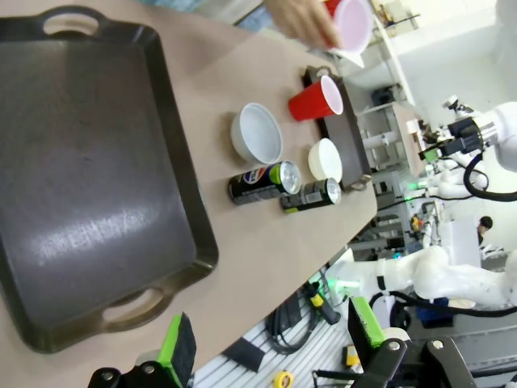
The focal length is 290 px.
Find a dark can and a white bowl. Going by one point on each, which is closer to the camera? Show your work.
Dark can: pixel (279, 179), depth ~ 43.6 cm
White bowl: pixel (257, 141), depth ~ 57.0 cm
Depths: 43.6 < 57.0
Answer: dark can
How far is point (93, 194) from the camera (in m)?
0.324
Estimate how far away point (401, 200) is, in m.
2.446
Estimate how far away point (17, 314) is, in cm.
21.7
